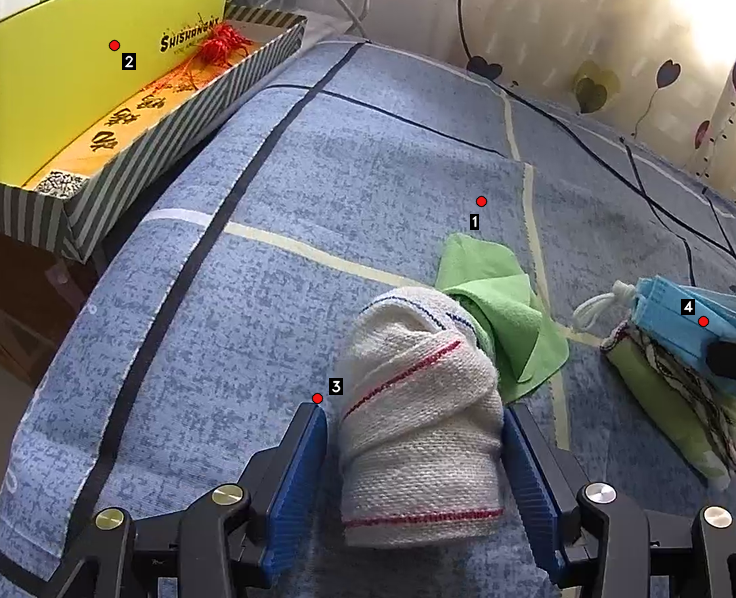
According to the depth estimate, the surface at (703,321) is 139 mm from the camera.
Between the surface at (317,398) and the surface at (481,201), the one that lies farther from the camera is the surface at (481,201).
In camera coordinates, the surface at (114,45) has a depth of 190 mm.
